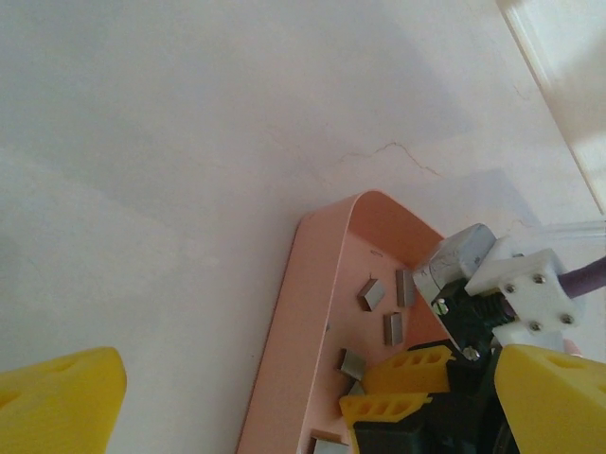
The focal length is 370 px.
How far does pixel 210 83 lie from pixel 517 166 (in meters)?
0.41

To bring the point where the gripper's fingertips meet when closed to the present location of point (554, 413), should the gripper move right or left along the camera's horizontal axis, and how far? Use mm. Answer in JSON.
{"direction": "right", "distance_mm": 48}

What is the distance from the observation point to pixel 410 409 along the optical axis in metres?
0.16

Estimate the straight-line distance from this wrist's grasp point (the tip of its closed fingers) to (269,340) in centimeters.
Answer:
9.1

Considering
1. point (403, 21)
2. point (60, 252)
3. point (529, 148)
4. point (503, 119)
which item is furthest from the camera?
point (529, 148)

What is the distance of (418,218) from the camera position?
210mm

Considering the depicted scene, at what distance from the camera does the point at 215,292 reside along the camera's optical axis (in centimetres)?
16.8

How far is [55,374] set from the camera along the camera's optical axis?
0.250ft

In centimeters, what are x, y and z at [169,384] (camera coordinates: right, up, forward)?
(-5.5, -6.5, 15.1)

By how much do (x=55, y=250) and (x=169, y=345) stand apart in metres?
0.06

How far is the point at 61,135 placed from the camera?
5.24 inches

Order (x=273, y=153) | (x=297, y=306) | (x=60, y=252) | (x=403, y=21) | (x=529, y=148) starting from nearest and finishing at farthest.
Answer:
(x=60, y=252)
(x=297, y=306)
(x=273, y=153)
(x=403, y=21)
(x=529, y=148)

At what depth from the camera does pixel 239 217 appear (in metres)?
0.18

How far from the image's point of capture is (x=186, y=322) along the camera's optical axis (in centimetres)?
15.8

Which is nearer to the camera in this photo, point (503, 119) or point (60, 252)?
point (60, 252)

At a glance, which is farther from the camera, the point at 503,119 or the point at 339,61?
the point at 503,119

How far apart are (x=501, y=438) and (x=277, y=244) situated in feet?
0.41

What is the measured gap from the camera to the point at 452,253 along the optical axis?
0.445 ft

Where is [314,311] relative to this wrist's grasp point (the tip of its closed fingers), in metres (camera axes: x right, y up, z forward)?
(0.003, -0.002, 0.066)

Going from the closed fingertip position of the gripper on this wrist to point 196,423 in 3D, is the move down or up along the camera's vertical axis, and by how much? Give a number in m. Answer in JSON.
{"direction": "down", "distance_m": 0.049}

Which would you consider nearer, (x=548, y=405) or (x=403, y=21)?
(x=548, y=405)

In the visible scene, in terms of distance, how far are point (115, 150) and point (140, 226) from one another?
0.102 ft

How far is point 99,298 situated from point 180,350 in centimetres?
3.9

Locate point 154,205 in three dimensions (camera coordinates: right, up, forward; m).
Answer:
(-0.061, 0.009, 0.153)

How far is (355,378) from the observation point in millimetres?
216

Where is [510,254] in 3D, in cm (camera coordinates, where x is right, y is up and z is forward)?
(8.0, -1.1, 14.3)

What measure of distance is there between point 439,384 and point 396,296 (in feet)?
0.25
